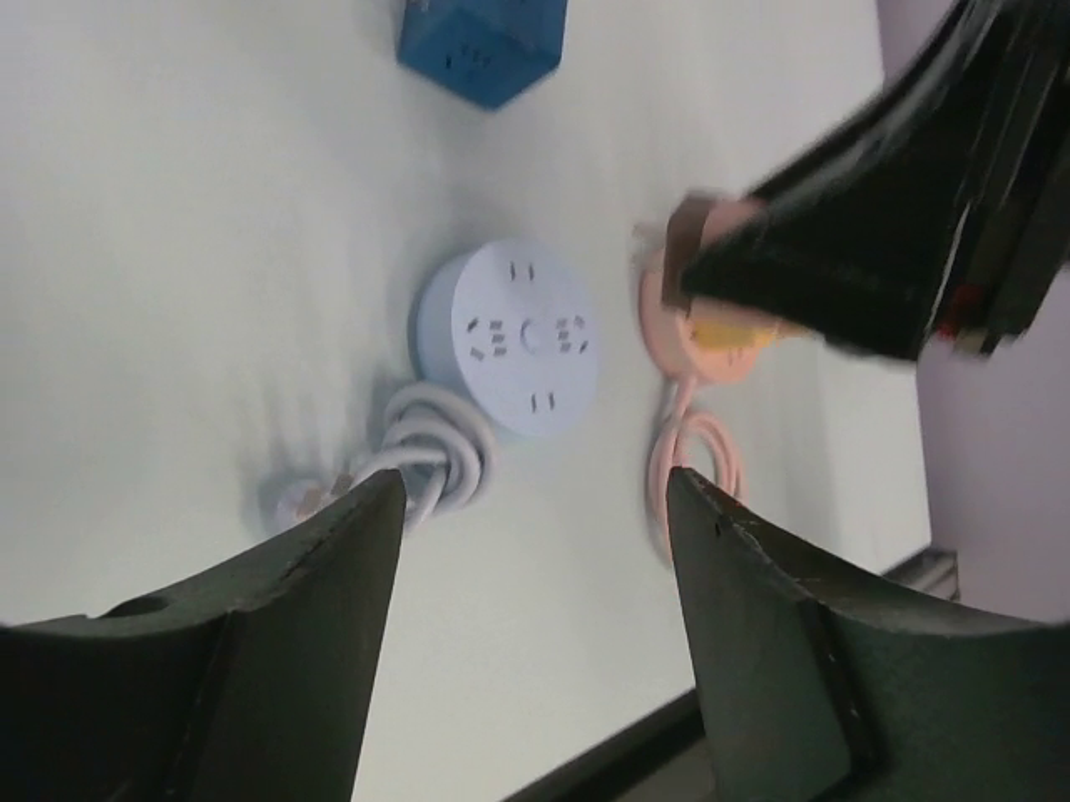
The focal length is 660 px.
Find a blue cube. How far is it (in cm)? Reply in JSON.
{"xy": [485, 49], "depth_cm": 30.9}
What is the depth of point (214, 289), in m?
0.262
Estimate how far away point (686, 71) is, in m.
0.476
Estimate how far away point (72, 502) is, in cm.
22.8
